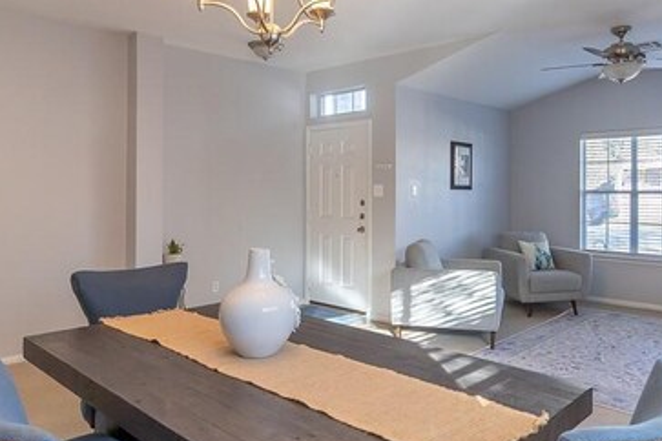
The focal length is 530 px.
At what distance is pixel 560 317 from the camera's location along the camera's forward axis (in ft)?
17.0

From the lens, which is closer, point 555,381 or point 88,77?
point 555,381

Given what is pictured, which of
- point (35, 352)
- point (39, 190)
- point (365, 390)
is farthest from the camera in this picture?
point (39, 190)

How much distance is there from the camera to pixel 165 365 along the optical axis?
5.67 ft

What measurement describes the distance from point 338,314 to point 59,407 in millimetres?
2703

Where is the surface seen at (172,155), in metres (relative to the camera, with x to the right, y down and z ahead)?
(-1.39, -0.58, 4.75)

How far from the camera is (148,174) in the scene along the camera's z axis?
4.40 metres

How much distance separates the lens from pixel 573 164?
20.0ft

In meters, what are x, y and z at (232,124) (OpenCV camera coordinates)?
(-0.93, -0.93, 5.12)

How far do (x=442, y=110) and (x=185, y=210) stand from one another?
276cm

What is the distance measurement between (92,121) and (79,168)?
0.39 m

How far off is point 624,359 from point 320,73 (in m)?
3.85

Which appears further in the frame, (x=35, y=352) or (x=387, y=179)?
(x=387, y=179)

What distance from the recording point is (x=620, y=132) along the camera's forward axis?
5.71m

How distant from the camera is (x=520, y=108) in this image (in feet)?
21.2

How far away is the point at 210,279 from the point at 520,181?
3987 millimetres

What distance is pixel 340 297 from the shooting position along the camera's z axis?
5.46 metres

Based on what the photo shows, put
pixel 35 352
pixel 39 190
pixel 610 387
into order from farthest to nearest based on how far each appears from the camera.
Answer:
pixel 39 190 → pixel 610 387 → pixel 35 352

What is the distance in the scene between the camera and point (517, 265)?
5.28 meters

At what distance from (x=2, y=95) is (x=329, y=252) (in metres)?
3.10

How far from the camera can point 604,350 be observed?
4.08m

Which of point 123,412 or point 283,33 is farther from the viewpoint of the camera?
point 283,33

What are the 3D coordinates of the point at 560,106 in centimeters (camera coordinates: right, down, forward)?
(279, -138, 615)
